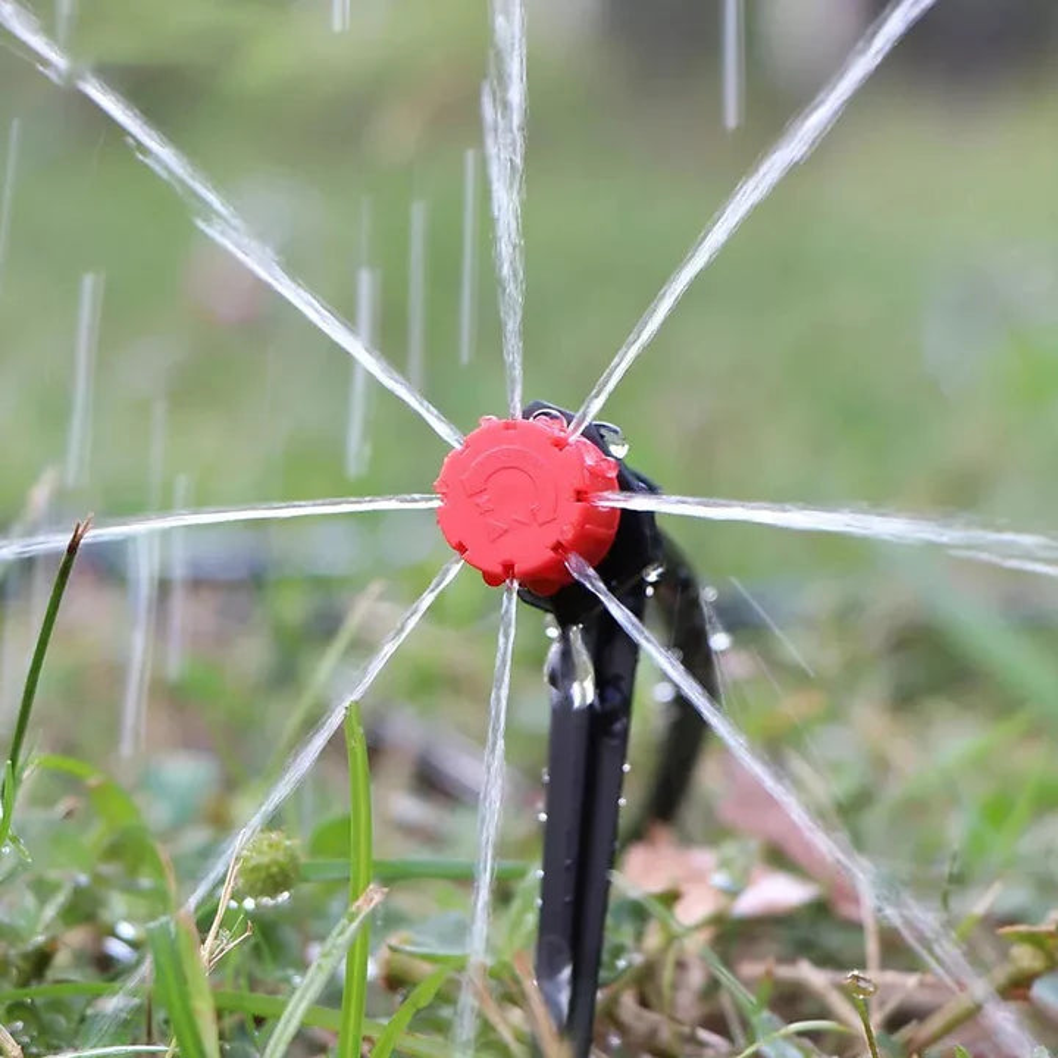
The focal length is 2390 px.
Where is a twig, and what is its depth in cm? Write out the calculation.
Pixel: (222, 907)
Edges: (206, 972), (244, 830)
Apparent span = √((244 - 206)² + (972 - 830)²) = 147 px
Actual span ≈ 1.7 cm
Depth = focal length × actual span / apparent span = 2390 × 1.7 / 147 = 27.6 cm
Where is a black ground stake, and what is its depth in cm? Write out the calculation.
Pixel: (606, 748)
Edges: (575, 1057), (645, 479)
Apparent span = √((645 - 575)² + (1057 - 479)²) = 582 px
Actual span ≈ 7.2 cm
Depth = focal length × actual span / apparent span = 2390 × 7.2 / 582 = 29.6 cm
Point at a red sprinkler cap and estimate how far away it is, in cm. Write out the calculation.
Pixel: (526, 501)
Edges: (441, 472), (616, 532)
Apparent span = √((616 - 441)² + (532 - 472)²) = 185 px
Actual span ≈ 2.2 cm
Depth = focal length × actual span / apparent span = 2390 × 2.2 / 185 = 28.4 cm
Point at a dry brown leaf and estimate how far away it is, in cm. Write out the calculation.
Pixel: (703, 885)
Edges: (622, 863), (817, 898)
Apparent span = √((817 - 622)² + (898 - 863)²) = 198 px
Actual span ≈ 3.0 cm
Depth = focal length × actual span / apparent span = 2390 × 3.0 / 198 = 36.2 cm
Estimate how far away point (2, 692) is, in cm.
46.7
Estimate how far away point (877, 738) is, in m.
0.48
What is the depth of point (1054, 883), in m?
0.38
